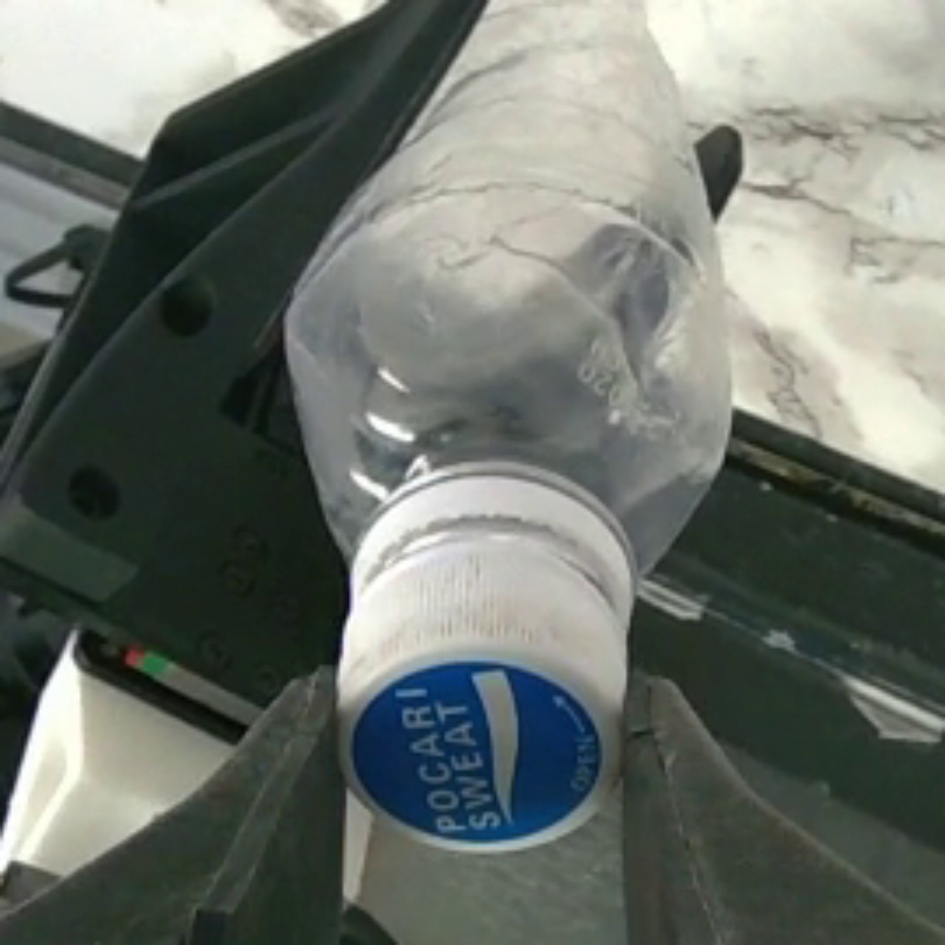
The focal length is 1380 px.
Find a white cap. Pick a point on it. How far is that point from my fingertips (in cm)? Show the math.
Where the fingertips would meet: at (499, 708), depth ≈ 14.9 cm
White cap: at (491, 579), depth ≈ 13.5 cm
Forward = object depth - fingertip depth = 13.5 - 14.9 = -1.4 cm
Right of the fingertips ≈ 0.0 cm
Down from the fingertips ≈ -1.4 cm
Straight-line distance = sqrt(forward^2 + right^2 + down^2) = sqrt((-1.4)^2 + 0.0^2 + (-1.4)^2) = 2.0 cm
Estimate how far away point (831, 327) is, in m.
0.42
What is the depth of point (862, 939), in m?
0.08
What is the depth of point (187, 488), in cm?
20.7
